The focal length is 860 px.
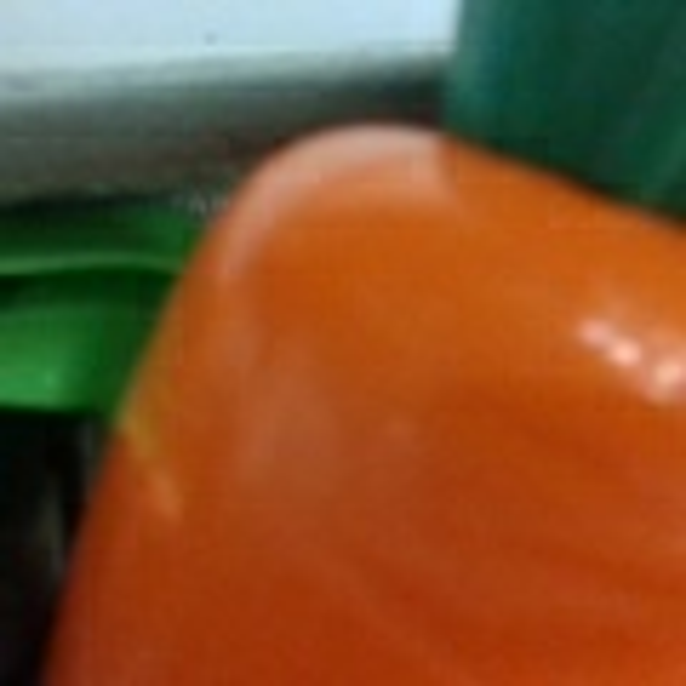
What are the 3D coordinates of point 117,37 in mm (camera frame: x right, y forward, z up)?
(-47, 165, 62)

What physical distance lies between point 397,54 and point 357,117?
1.4 centimetres

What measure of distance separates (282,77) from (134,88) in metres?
0.029

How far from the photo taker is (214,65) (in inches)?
6.65

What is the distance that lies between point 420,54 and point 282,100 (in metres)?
0.029

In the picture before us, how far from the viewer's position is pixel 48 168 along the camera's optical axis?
17.2 cm

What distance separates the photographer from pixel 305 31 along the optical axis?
16.9 cm

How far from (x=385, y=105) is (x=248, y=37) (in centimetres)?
3.0

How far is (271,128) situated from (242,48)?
1.6cm

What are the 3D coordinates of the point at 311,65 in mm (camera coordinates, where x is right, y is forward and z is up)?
(-12, 172, 60)

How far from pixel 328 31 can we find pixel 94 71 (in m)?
0.045

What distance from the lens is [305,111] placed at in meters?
0.176

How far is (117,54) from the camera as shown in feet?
0.544

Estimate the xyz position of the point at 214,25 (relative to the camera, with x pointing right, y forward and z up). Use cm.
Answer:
(-2.9, 16.6, 6.5)

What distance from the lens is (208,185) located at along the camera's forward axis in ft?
0.586

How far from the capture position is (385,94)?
6.99 inches

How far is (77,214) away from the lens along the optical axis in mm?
176

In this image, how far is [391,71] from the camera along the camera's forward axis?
6.91 inches
